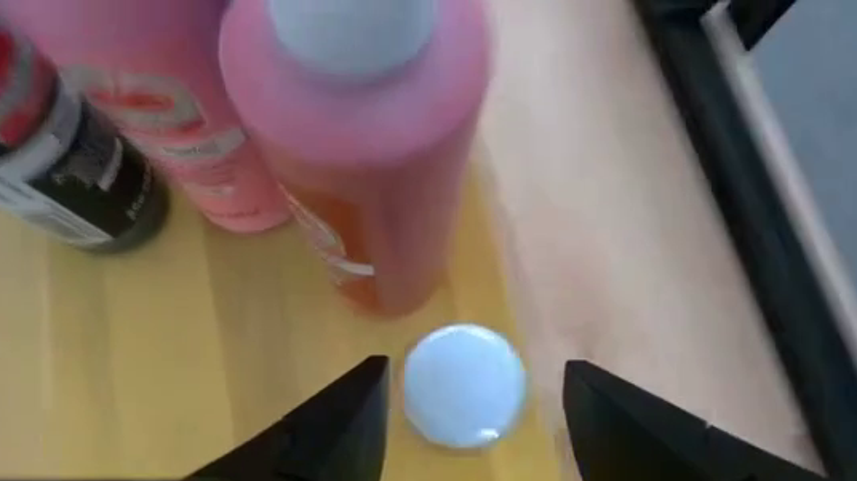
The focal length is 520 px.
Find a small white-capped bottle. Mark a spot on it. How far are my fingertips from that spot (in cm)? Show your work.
Where the fingertips would meet: pixel (481, 380), depth ≈ 10.9 cm
Small white-capped bottle: pixel (464, 384), depth ≈ 11.4 cm
Forward = object depth − fingertip depth = 11.4 − 10.9 = 0.5 cm
Right of the fingertips ≈ -0.3 cm
Down from the fingertips ≈ 0.2 cm
Total distance = √(forward² + right² + down²) = √(0.5² + (-0.3)² + 0.2²) = 0.6 cm
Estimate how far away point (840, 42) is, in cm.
136.9
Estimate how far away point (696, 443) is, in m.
0.069
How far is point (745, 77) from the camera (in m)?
0.248
